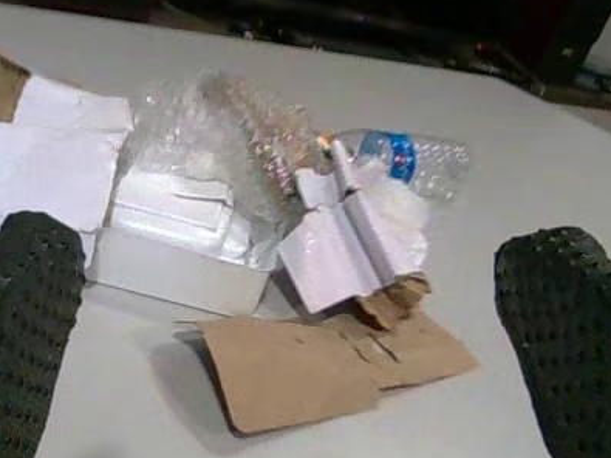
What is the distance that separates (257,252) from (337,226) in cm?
4.9

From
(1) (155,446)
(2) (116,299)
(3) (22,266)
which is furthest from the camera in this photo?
(2) (116,299)

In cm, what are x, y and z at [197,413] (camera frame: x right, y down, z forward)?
(-4.3, 7.3, 24.9)

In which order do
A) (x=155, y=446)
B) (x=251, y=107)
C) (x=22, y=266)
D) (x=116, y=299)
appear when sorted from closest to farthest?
(x=22, y=266)
(x=155, y=446)
(x=116, y=299)
(x=251, y=107)

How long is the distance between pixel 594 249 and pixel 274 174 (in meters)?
0.266

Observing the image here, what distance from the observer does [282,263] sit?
331mm

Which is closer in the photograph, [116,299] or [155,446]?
[155,446]

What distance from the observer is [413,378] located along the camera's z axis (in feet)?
1.012

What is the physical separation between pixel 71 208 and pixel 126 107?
13.0cm

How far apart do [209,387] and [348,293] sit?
0.303 feet

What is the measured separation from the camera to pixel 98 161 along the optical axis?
30.1cm

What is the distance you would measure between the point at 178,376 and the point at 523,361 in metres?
0.188

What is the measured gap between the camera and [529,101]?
1047mm

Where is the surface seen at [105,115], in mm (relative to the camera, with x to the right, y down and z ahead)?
(-124, -70, 375)

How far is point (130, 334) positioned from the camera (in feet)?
0.902

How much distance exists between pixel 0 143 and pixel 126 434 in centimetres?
15.3

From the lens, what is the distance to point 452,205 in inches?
21.39

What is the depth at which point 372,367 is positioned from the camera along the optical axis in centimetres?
30.5

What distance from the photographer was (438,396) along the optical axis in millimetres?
308

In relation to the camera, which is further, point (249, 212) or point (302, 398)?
point (249, 212)

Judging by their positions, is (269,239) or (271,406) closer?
(271,406)

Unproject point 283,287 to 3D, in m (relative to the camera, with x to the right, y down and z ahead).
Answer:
(-0.013, 0.031, 0.343)

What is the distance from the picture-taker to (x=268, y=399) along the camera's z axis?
26.0 cm
